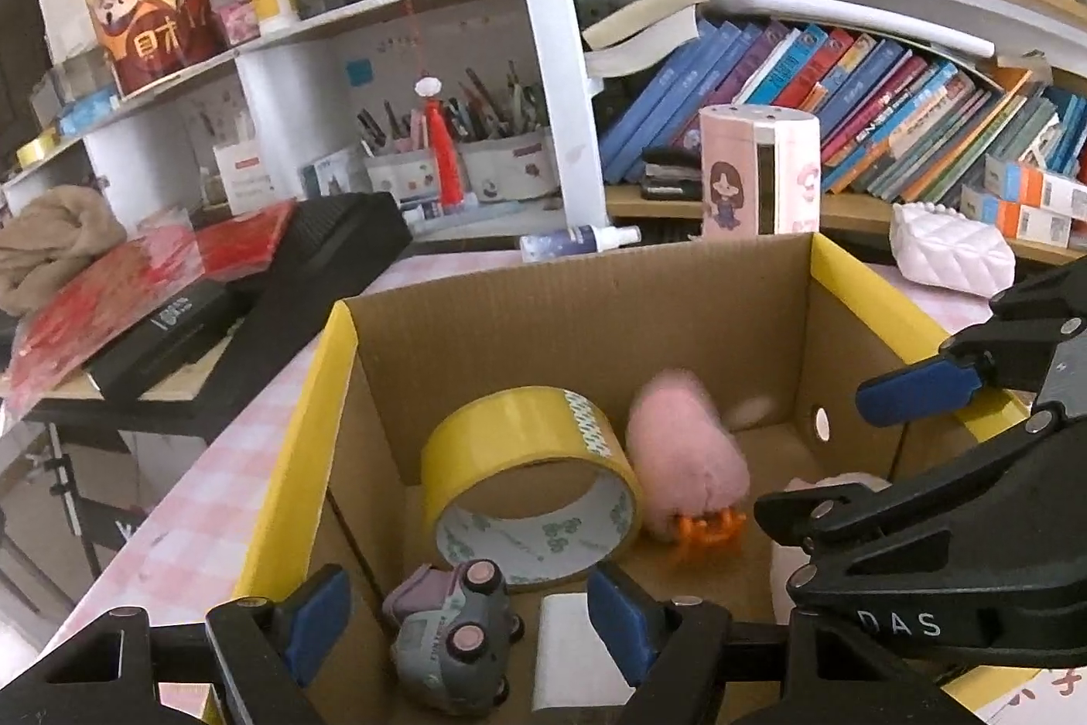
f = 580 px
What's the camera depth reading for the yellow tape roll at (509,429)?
8.5 inches.
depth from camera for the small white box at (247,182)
29.0 inches.
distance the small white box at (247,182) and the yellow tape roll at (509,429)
28.3 inches.
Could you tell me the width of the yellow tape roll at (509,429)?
3.2 inches.
